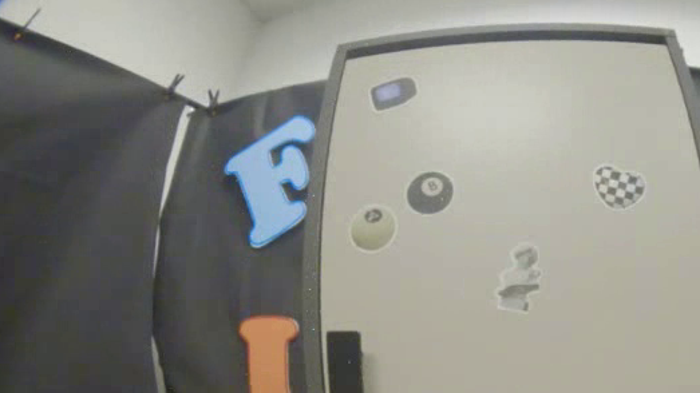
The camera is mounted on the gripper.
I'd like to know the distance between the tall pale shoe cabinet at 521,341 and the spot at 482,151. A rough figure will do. 8 in
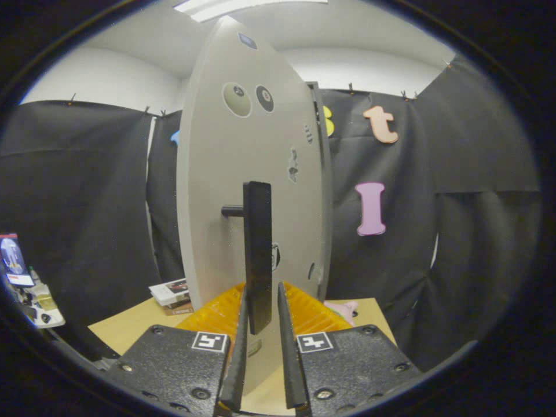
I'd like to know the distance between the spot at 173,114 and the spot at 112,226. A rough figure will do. 37 in
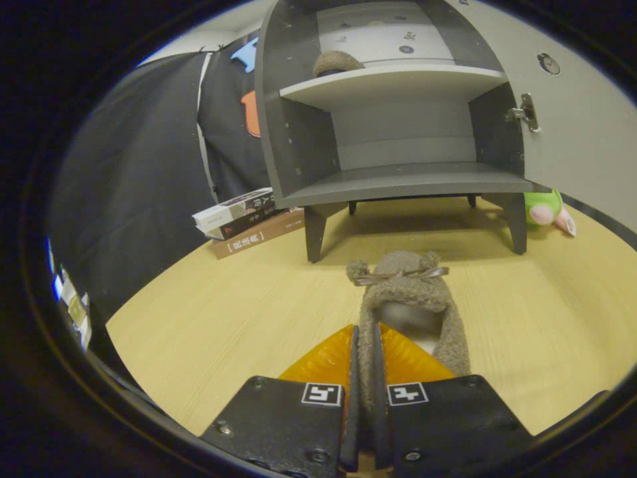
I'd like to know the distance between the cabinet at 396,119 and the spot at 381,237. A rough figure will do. 14 in
